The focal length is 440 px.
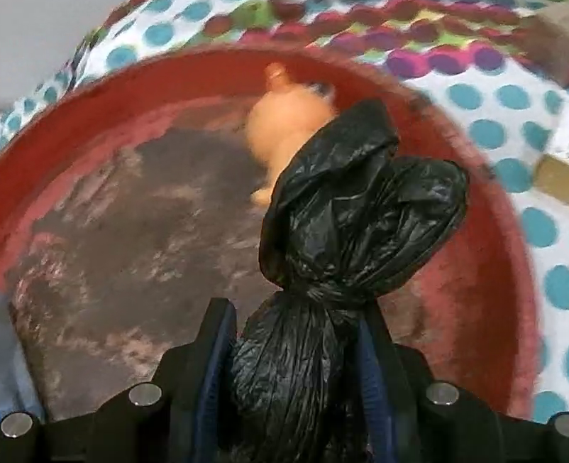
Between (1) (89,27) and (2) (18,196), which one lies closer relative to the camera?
(2) (18,196)

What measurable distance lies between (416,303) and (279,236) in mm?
105

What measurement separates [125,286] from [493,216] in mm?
186

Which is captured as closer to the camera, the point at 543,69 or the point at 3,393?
the point at 3,393

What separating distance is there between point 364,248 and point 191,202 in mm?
157

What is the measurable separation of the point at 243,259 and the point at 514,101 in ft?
0.652

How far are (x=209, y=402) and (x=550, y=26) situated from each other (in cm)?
29.3

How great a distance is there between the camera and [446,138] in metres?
0.195

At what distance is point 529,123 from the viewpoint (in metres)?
0.238

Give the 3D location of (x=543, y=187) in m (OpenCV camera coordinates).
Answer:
(0.143, -0.022, 0.211)

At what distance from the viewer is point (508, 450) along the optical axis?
0.066 metres

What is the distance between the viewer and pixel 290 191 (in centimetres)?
11.6

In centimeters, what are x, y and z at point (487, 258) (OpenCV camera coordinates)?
(9.1, 1.3, 18.1)

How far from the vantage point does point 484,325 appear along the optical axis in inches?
7.02

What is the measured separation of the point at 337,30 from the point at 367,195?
0.798 ft

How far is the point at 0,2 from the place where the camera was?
402 millimetres

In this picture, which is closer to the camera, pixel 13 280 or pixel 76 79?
pixel 13 280

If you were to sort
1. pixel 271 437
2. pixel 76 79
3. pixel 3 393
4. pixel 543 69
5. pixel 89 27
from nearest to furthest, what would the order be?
pixel 271 437, pixel 3 393, pixel 543 69, pixel 76 79, pixel 89 27

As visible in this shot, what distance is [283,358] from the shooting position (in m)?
0.099

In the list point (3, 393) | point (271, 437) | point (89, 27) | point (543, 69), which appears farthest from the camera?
point (89, 27)

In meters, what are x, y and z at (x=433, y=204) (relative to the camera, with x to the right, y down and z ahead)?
(0.037, -0.007, 0.105)

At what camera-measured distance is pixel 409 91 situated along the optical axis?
21.2 cm

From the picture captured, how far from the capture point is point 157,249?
0.761 ft
